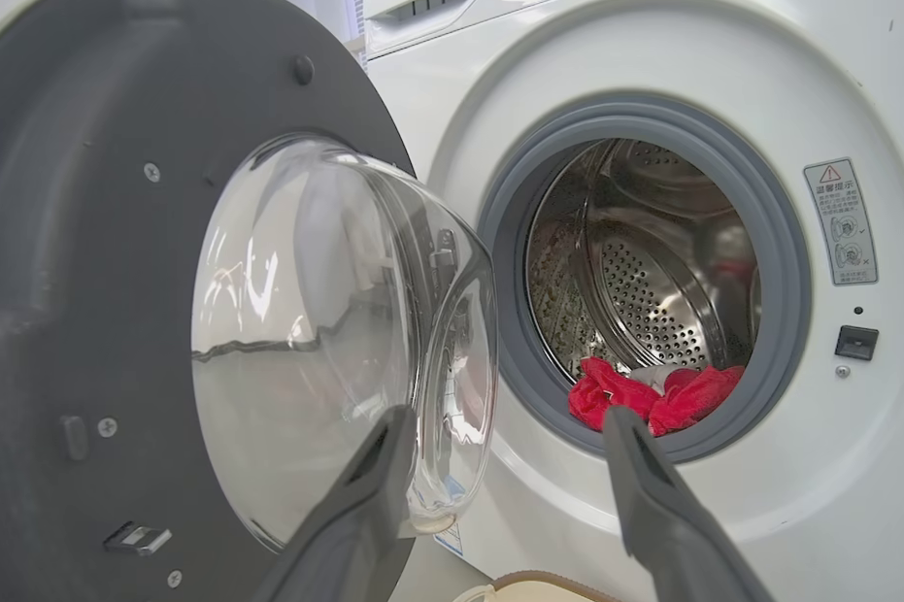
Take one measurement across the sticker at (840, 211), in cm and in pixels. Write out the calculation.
Actual size: about 8.2 cm
Opposite edges: (827, 162), (859, 283)
Size in pixels = sqrt((859 - 827)^2 + (283 - 162)^2) = 125 px
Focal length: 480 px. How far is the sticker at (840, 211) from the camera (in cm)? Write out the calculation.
Depth = focal length * actual size / size in pixels = 480 * 8.2 / 125 = 31.5 cm
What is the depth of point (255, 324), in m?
0.233
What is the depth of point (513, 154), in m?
0.459
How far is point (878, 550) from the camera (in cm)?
32.9
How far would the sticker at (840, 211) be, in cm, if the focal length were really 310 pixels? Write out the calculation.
Depth = focal length * actual size / size in pixels = 310 * 8.2 / 125 = 20.3 cm
